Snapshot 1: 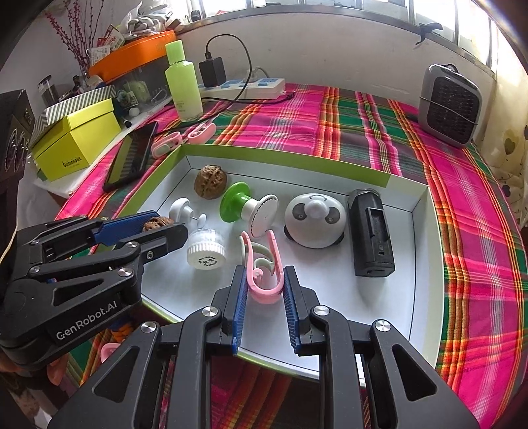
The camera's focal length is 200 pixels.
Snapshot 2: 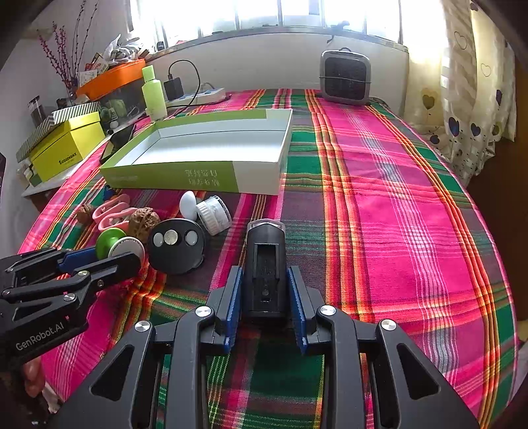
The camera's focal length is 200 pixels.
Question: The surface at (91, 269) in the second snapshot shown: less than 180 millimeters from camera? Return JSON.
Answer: {"answer": true}

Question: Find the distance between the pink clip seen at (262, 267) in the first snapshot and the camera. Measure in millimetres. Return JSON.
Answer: {"answer_mm": 121}

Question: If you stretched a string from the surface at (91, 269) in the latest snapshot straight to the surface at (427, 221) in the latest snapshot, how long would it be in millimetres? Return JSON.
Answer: {"answer_mm": 266}

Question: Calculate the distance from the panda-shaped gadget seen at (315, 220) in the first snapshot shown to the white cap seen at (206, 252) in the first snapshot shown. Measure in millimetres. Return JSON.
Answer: {"answer_mm": 75}

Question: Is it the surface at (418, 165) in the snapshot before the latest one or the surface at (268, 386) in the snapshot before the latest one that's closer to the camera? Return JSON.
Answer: {"answer": "surface at (268, 386) in the snapshot before the latest one"}

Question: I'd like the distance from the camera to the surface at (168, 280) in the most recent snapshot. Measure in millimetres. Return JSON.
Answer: {"answer_mm": 132}

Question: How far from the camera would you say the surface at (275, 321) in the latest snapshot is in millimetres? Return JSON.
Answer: {"answer_mm": 100}

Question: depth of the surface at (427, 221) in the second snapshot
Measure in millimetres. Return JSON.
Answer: {"answer_mm": 143}

